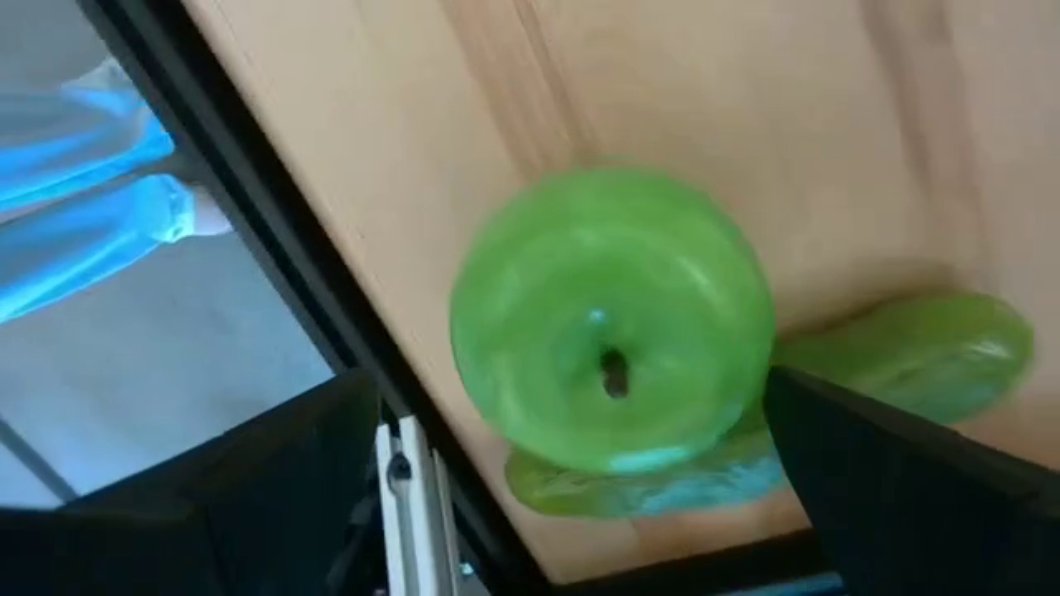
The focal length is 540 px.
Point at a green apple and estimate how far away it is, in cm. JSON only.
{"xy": [611, 323], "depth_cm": 12.4}
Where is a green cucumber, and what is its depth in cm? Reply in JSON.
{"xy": [905, 358], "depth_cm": 15.5}
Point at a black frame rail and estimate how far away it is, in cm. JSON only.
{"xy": [295, 267], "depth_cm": 18.5}
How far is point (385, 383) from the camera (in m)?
0.098
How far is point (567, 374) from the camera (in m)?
0.129
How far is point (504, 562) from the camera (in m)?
0.232
